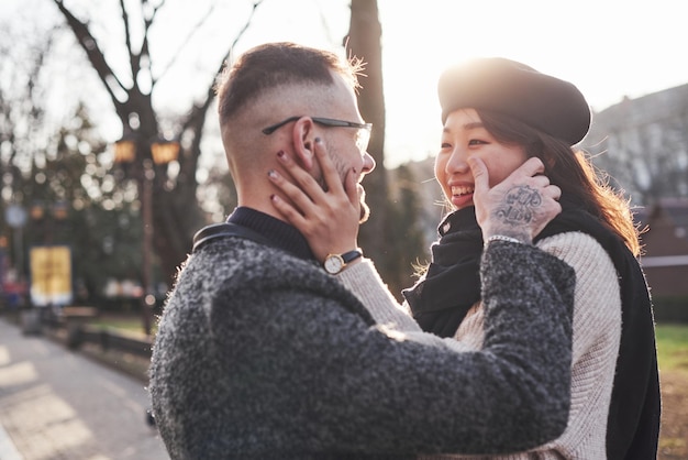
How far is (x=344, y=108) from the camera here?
1898 mm

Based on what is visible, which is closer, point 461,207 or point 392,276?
point 461,207

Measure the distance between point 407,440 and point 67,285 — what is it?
30380mm

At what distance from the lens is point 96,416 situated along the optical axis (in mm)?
10227

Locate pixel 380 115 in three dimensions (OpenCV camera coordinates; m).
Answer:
(0.30, -0.94, 6.43)

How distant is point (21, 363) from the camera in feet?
59.2

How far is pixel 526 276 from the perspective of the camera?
5.52ft

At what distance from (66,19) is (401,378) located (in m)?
12.6

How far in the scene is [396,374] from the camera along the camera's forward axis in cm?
151

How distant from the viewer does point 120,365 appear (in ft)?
49.4

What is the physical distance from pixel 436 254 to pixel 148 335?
15482mm

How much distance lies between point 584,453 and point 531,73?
3.24 ft

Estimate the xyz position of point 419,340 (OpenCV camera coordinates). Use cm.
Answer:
(16, 23, 166)

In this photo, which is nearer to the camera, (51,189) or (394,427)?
(394,427)

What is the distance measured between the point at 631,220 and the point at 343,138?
0.95 m

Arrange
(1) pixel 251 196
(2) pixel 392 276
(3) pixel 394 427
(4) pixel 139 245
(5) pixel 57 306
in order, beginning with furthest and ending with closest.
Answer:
(4) pixel 139 245 → (5) pixel 57 306 → (2) pixel 392 276 → (1) pixel 251 196 → (3) pixel 394 427

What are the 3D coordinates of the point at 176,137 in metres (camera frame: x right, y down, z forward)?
(-3.03, -1.68, 14.20)

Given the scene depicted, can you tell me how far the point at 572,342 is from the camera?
1689 mm

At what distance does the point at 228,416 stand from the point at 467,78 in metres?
1.17

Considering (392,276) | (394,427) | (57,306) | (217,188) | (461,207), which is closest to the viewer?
(394,427)

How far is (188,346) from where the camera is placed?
1.65m

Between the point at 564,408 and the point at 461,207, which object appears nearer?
the point at 564,408

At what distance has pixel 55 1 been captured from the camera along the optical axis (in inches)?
491
